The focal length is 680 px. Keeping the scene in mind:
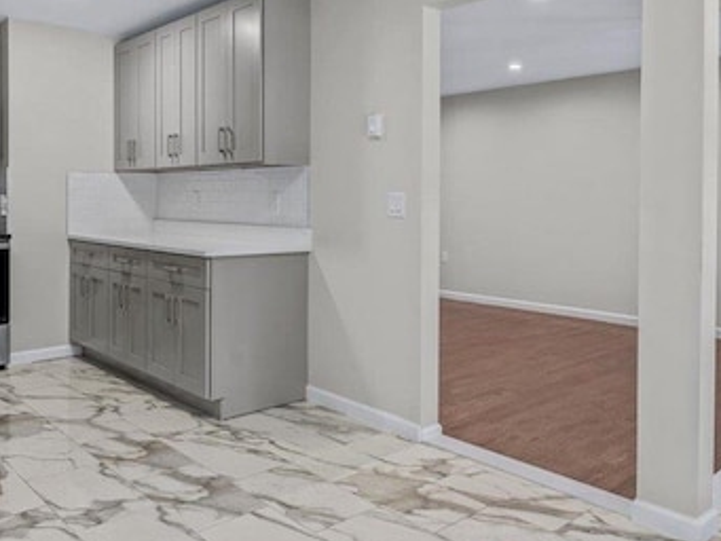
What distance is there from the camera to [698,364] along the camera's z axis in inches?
92.5

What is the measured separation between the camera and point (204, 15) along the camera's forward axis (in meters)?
4.31

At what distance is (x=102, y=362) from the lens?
206 inches

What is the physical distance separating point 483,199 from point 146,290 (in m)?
4.31

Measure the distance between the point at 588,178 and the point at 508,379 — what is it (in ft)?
9.23

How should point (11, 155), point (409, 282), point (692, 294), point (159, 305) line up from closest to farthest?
point (692, 294) → point (409, 282) → point (159, 305) → point (11, 155)

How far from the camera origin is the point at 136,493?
3.05 m

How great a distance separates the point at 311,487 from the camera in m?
3.05

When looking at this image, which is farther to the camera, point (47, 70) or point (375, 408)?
point (47, 70)

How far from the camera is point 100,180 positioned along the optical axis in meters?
5.47

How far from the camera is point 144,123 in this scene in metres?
5.03

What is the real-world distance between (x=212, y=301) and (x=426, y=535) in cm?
181

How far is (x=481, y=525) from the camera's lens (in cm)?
264

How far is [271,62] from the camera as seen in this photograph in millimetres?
3881

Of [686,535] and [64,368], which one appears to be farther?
[64,368]

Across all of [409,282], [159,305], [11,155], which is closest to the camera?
[409,282]

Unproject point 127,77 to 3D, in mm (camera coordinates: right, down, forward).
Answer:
(-1719, -1461, 5203)

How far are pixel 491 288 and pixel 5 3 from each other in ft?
17.2

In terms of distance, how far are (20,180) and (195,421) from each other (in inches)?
93.5

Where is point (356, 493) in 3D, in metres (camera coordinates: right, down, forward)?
(0.00, 0.92, 2.96)

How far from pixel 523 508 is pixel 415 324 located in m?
1.06

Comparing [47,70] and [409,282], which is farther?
[47,70]

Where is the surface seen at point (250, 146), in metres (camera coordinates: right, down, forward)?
(-0.62, -0.73, 3.99)
